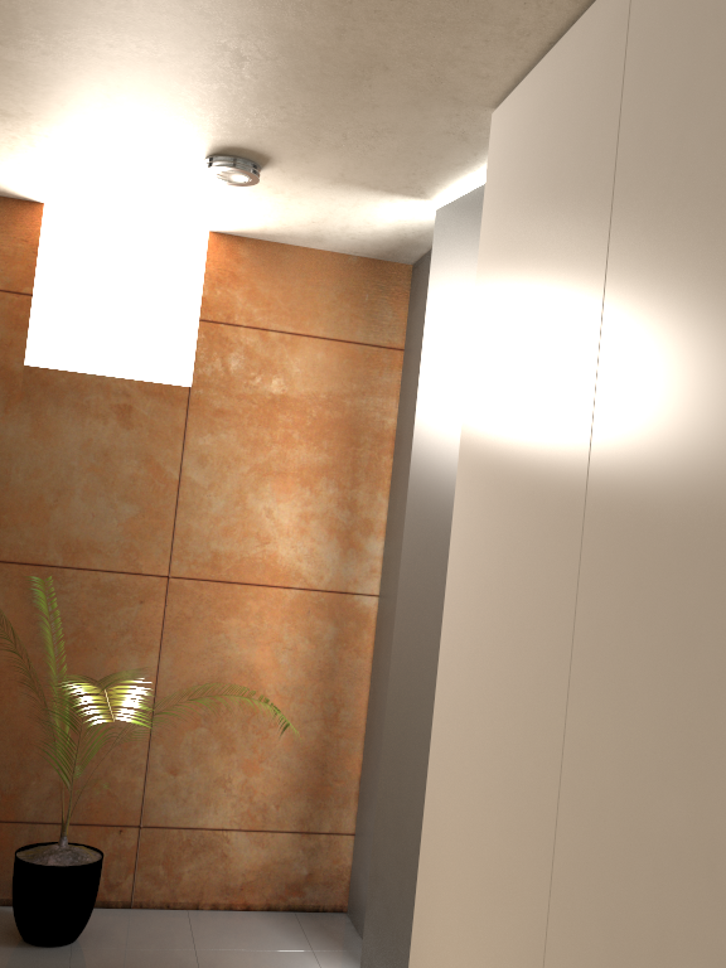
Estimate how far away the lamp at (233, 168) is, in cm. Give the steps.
Edge pixels: (207, 167), (259, 174)
Actual span ~ 16.3 cm
Span in the image = sqrt((259 - 207)**2 + (174 - 167)**2) = 52 px
Focal length ~ 1120 px
Distance = focal length * actual span / span in the image = 1120 * 16.3 / 52 = 351.1 cm
